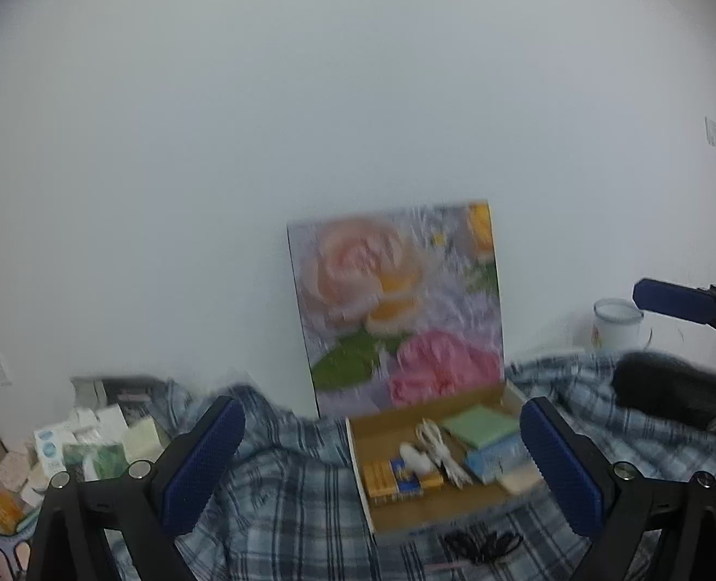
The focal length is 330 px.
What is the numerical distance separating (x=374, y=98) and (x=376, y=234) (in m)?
0.205

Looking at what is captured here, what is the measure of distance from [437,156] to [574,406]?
1.381 ft

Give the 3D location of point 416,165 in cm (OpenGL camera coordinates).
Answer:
(8.4, 18.6, -46.2)

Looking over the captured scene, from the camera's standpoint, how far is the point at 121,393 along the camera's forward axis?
1.417ft

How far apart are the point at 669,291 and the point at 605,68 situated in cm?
64.7

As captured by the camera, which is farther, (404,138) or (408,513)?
(404,138)

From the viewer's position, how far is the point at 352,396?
475 millimetres

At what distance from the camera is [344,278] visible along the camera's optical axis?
465 mm

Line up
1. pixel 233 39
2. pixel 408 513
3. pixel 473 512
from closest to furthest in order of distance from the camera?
pixel 473 512, pixel 408 513, pixel 233 39

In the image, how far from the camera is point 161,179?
42.2 centimetres

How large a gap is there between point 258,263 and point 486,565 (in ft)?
1.564

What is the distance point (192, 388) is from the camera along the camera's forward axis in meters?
0.512

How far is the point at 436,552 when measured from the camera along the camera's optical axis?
247 millimetres

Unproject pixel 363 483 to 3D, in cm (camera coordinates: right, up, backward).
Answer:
(0.3, -21.7, -33.2)

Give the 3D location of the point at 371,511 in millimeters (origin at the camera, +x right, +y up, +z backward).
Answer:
(10, -241, -306)

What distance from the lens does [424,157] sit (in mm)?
460

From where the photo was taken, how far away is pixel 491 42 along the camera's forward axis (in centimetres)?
41.1

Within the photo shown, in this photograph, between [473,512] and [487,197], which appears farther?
[487,197]

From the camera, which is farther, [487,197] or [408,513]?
[487,197]

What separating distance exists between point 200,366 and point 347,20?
599mm

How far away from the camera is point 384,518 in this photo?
295 millimetres

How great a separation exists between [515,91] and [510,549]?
2.099 feet

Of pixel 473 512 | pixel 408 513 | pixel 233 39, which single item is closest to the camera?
pixel 473 512
